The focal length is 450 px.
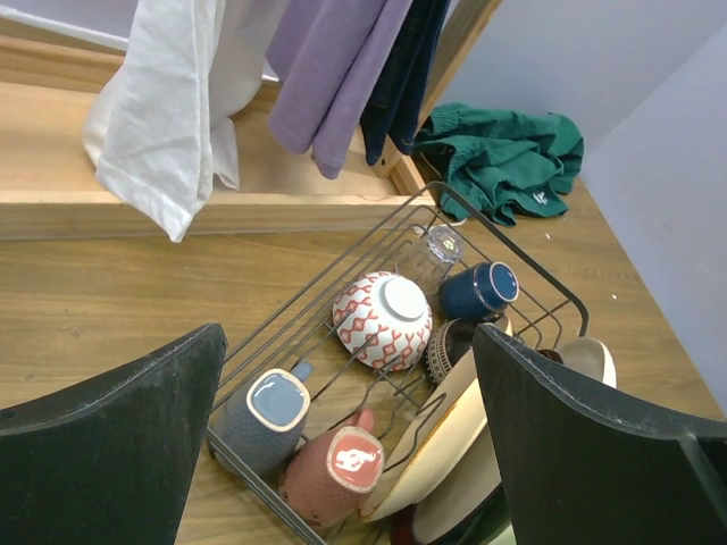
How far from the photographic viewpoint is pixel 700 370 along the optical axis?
79.8 centimetres

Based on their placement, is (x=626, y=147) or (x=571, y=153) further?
(x=626, y=147)

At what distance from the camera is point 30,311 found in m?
0.384

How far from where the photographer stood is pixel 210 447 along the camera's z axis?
0.362 m

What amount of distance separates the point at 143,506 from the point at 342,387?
0.378m

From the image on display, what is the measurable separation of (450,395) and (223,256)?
0.941 feet

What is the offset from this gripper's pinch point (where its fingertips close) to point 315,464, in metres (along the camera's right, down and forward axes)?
(-0.030, 0.115, 0.167)

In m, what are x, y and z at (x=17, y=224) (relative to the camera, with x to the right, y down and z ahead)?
(-0.316, -0.049, 0.398)

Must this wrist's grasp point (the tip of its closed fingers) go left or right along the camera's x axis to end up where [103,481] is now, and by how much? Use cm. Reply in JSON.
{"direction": "left", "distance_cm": 4.3}

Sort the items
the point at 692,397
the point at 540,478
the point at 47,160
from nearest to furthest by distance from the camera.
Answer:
the point at 540,478, the point at 47,160, the point at 692,397

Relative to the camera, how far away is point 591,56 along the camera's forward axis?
0.824 m

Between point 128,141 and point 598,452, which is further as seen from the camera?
point 128,141

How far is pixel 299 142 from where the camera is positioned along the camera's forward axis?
0.459m

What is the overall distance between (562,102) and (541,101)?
5.3 centimetres

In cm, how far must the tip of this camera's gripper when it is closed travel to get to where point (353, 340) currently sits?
31.5

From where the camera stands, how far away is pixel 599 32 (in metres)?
0.787

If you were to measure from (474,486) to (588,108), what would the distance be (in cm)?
89.1

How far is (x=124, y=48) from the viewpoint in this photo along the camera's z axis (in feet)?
2.121

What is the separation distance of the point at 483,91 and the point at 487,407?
0.825 meters

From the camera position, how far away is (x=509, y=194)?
2.473 feet

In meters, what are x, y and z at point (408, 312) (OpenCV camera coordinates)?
(0.043, 0.036, 0.457)

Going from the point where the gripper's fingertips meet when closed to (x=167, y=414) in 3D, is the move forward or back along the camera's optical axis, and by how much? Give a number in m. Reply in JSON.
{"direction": "back", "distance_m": 0.041}

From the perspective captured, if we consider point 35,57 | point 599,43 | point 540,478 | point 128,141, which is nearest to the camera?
point 540,478

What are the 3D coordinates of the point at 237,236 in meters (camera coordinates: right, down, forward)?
(-0.151, -0.048, 0.522)

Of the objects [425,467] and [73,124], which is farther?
[73,124]

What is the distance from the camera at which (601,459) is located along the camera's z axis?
0.069 metres

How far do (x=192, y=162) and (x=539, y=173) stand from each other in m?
0.684
